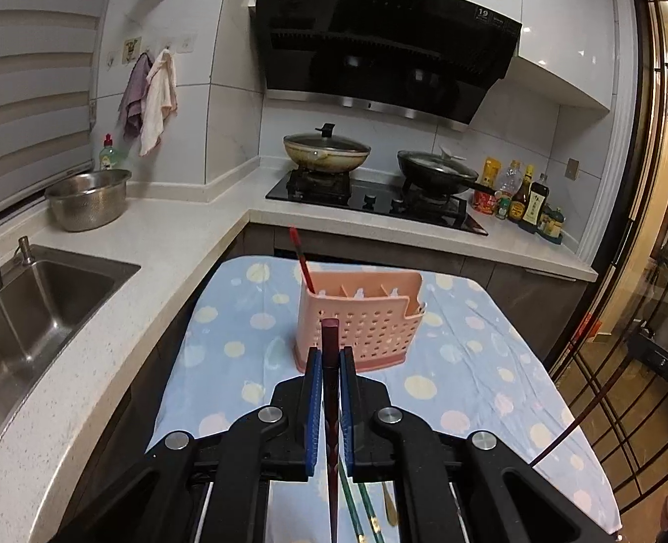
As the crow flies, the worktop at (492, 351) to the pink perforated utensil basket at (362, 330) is 32.0 cm.
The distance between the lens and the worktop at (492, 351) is 54.4 cm.
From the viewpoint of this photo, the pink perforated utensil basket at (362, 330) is 41.9 cm away.
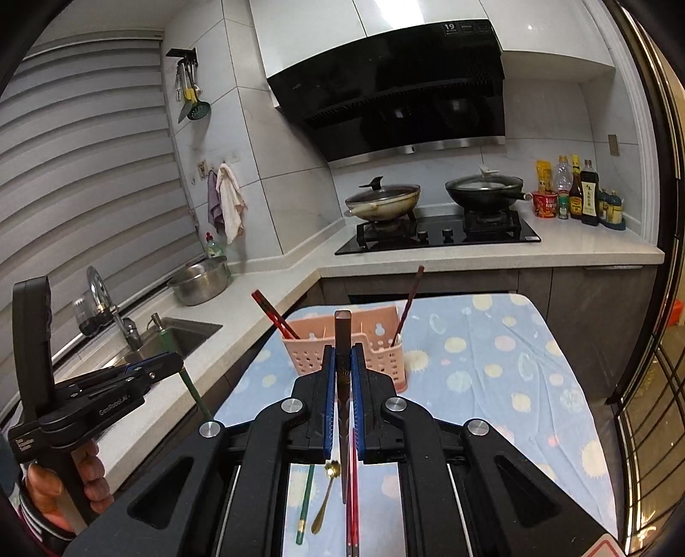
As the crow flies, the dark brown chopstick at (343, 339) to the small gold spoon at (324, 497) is 31.6 cm.
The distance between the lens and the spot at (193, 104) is 73.3 cm.
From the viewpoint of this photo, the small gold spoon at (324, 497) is 28.1 cm away.
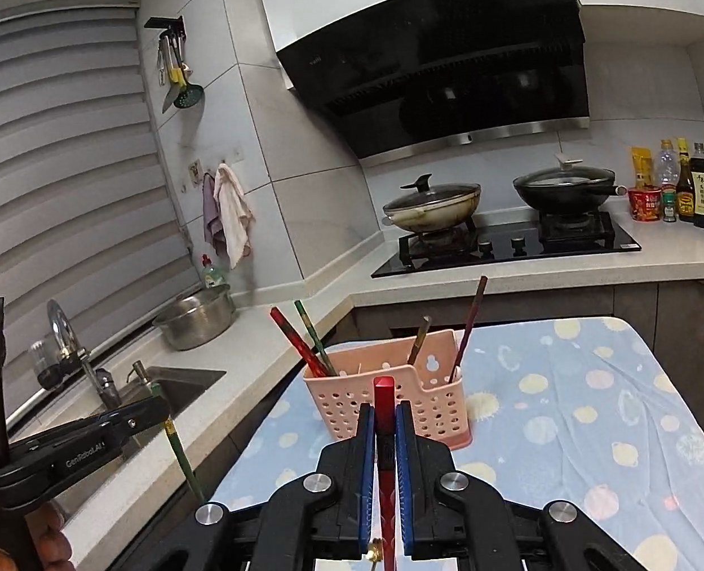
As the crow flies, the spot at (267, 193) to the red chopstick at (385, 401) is 94.9 cm.
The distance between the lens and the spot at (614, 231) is 79.3 cm.
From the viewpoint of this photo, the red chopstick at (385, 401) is 11.1 cm away.
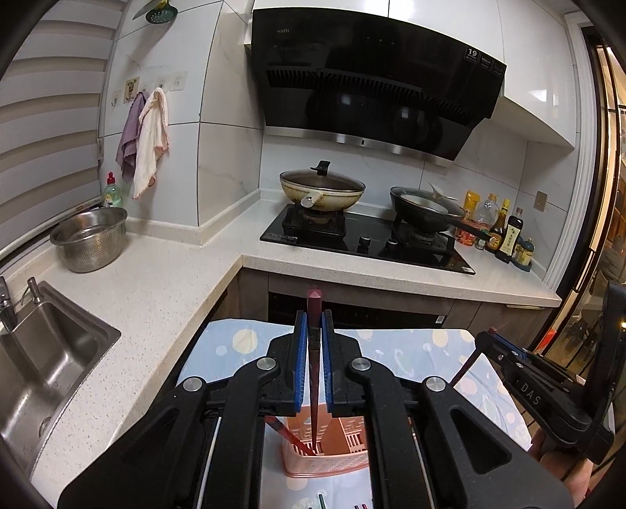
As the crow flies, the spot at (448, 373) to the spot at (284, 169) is 107.2 cm.
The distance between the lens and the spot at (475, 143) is 94.4 cm.
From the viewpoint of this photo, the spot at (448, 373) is 42.1 cm away.
